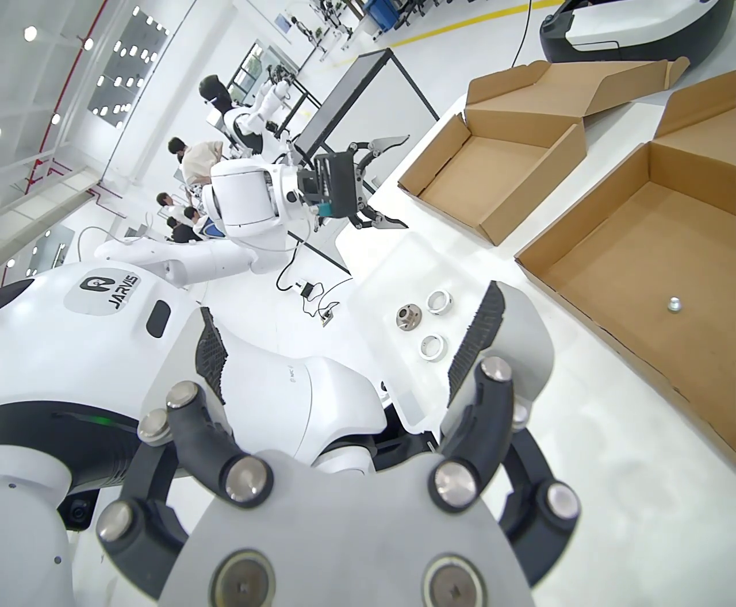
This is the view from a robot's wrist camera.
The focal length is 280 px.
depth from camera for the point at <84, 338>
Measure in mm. 276 millimetres
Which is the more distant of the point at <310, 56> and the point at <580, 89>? The point at <310, 56>
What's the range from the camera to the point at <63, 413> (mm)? 249 millimetres
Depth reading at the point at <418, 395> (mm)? 468 millimetres
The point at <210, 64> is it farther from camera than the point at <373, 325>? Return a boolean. True
